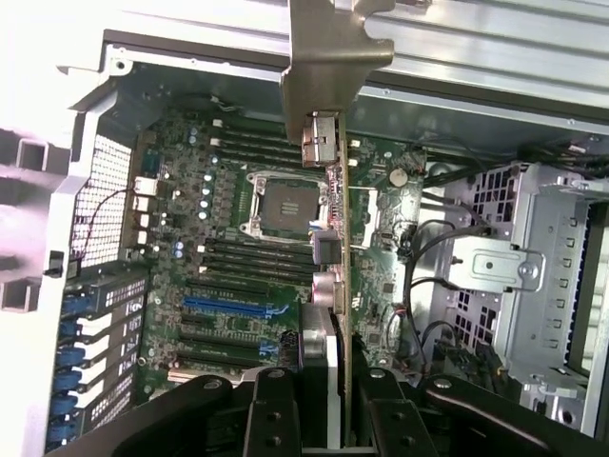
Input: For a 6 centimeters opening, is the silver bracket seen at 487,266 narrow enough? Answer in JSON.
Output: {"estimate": true}
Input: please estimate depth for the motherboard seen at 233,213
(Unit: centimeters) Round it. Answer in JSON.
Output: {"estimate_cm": 41}
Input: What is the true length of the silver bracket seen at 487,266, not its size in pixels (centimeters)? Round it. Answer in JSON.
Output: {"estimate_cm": 8}
